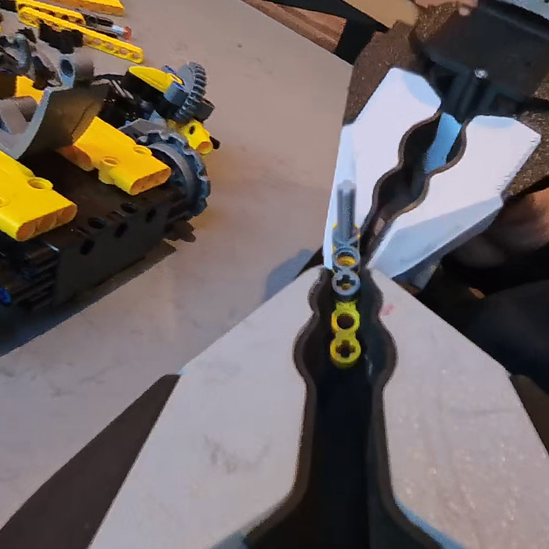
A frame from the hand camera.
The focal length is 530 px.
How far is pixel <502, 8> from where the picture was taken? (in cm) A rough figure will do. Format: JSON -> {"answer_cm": 23}
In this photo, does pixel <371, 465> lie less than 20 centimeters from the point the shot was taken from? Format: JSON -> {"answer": true}
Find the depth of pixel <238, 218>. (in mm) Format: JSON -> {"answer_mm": 284}
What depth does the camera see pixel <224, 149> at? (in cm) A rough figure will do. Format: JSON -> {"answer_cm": 34}
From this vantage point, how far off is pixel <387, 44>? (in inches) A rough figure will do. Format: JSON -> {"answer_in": 9}
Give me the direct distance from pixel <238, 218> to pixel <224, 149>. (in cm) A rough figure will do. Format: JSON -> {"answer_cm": 7}
